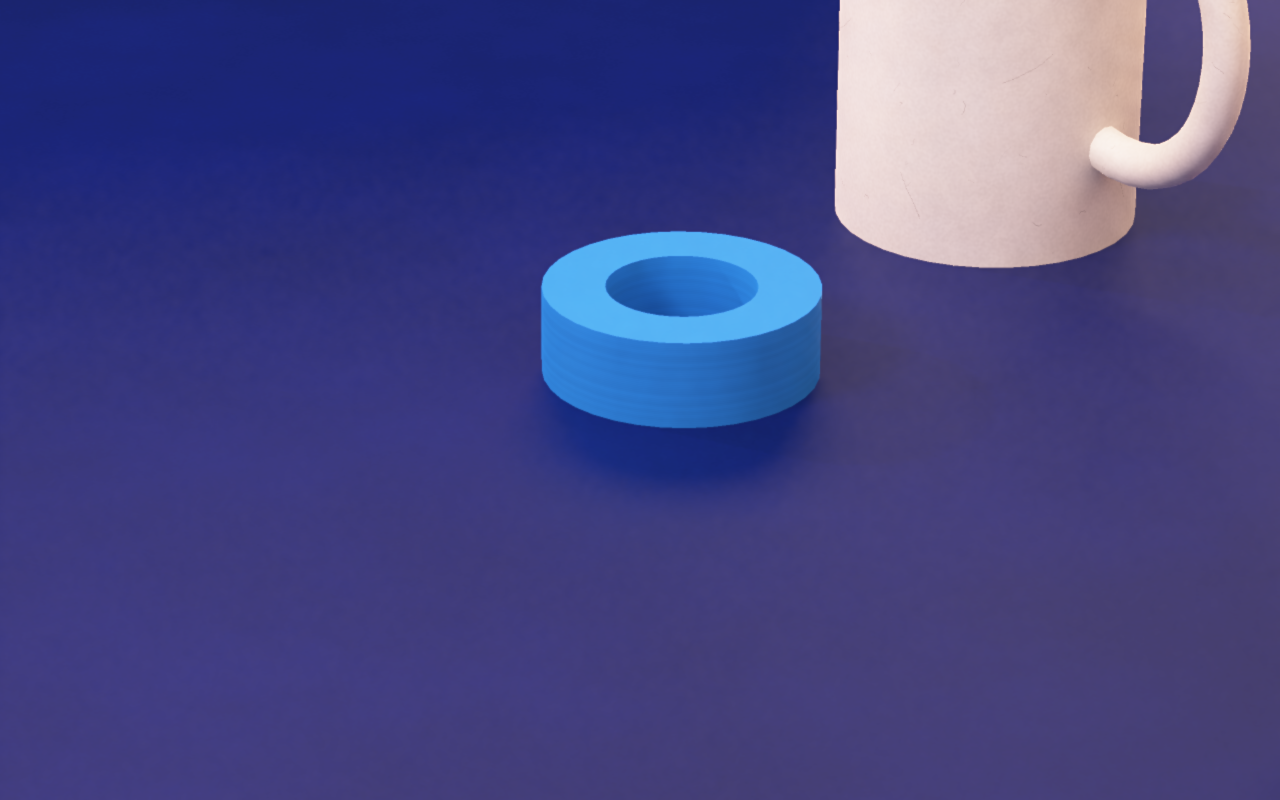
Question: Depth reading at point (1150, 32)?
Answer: 1149 millimeters

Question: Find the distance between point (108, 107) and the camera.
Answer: 1098 millimeters

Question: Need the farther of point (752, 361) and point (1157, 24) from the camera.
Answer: Point (1157, 24)

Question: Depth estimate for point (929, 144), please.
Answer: 1004 millimeters

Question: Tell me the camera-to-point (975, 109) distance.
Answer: 997 millimeters

